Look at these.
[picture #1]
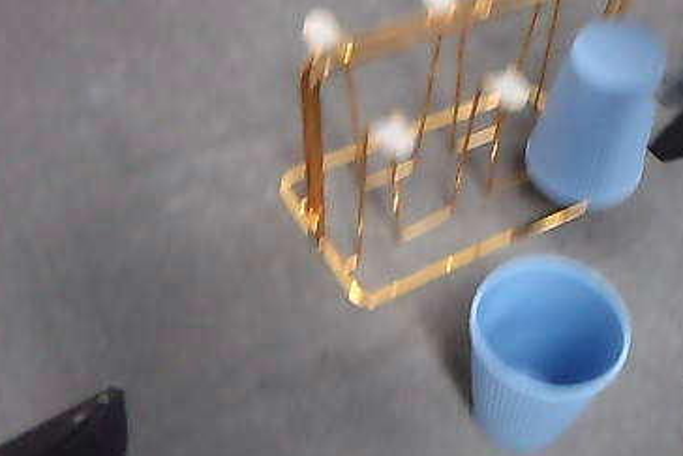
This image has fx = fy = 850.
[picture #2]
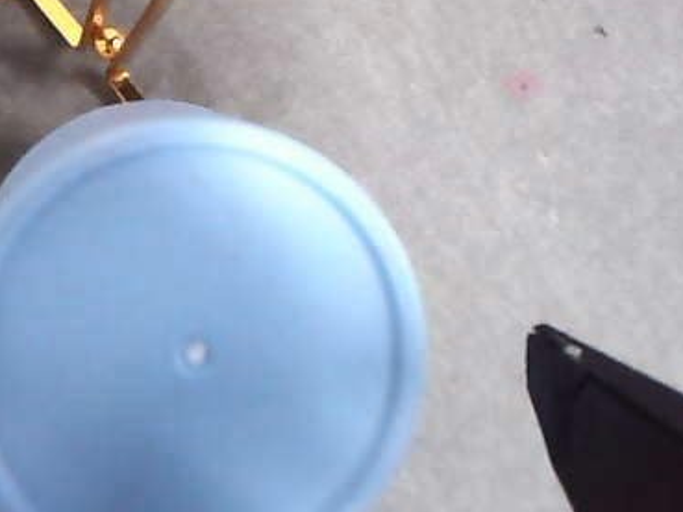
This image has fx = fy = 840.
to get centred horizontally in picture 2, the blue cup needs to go right.
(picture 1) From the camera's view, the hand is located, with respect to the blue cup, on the left.
